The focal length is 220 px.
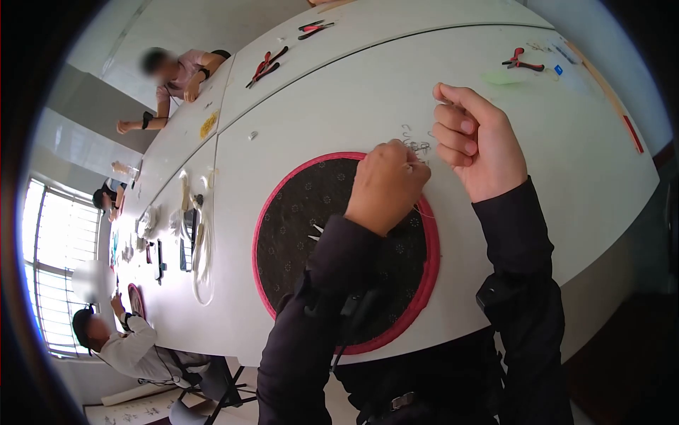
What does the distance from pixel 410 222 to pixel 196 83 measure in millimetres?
1090

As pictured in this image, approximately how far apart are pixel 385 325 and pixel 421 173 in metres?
0.195

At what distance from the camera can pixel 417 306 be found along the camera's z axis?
253 millimetres

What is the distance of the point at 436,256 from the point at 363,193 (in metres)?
0.129

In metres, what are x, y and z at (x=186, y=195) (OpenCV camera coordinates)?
(-0.482, -0.083, 0.486)

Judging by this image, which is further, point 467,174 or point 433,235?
point 433,235

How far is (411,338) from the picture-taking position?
25.4cm

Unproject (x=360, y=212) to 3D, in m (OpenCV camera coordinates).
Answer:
(0.007, -0.010, 0.201)

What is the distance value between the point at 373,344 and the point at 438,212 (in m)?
0.196

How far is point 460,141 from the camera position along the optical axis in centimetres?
16.9

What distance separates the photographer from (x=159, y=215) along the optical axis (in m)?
0.565

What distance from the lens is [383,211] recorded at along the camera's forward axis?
19.9 cm

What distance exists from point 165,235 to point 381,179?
2.406 ft

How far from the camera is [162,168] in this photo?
62.5 centimetres

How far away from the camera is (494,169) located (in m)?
0.144

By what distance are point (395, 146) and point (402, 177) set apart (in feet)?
0.129

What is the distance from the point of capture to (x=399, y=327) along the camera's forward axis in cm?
25.3

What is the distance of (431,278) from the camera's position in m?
0.256

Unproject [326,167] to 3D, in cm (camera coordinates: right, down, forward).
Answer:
(-4.3, -8.9, 33.4)
